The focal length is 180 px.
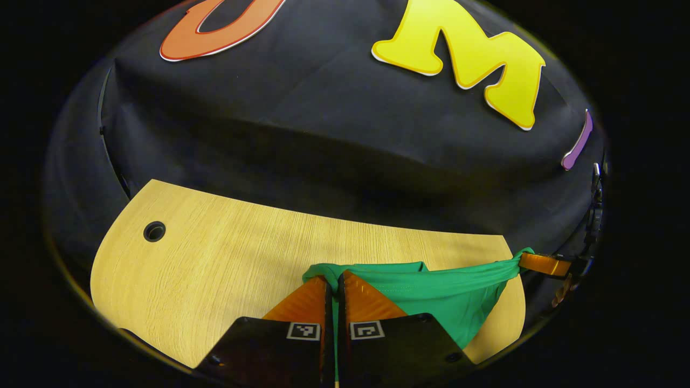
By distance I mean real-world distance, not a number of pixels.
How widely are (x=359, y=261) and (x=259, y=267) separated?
17.6cm

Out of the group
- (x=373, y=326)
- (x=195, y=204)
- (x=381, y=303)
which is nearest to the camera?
(x=373, y=326)

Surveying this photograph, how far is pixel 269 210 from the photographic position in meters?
0.324

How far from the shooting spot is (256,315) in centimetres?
16.2

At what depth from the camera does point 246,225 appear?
0.277m

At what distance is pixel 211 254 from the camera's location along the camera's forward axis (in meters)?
0.204

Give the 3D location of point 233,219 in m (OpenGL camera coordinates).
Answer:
(-0.209, -0.047, -0.274)

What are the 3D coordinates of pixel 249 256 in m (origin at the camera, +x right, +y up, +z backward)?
(-0.152, -0.110, -0.234)

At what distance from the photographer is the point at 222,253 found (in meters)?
0.216

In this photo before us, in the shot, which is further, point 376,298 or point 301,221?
point 301,221

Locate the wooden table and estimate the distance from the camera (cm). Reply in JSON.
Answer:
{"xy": [215, 258], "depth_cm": 20.3}

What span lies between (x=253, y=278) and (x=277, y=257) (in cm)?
6.0

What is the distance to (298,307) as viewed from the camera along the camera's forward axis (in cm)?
8.1

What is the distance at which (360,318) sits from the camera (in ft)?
0.234

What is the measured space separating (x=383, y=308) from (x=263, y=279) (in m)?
0.209

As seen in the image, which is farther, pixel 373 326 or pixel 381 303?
pixel 381 303

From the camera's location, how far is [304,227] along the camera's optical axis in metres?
0.323

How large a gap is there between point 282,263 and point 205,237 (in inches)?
5.89
